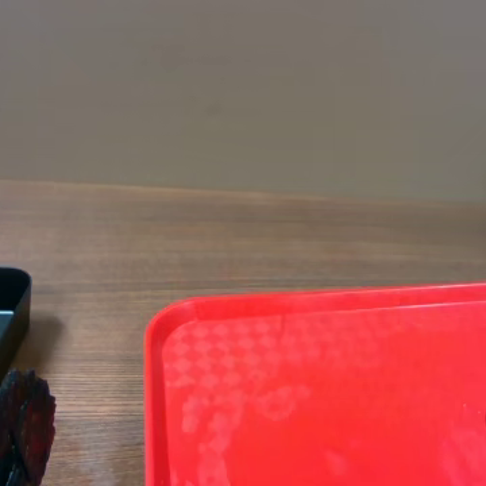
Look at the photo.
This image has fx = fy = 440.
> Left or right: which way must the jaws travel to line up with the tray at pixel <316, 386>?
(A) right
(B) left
(A)
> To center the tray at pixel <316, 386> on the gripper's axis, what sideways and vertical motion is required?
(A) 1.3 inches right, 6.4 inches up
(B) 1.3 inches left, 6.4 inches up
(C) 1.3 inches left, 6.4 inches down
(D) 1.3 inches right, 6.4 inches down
(D)
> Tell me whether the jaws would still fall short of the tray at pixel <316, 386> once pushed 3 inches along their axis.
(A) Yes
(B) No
(A)
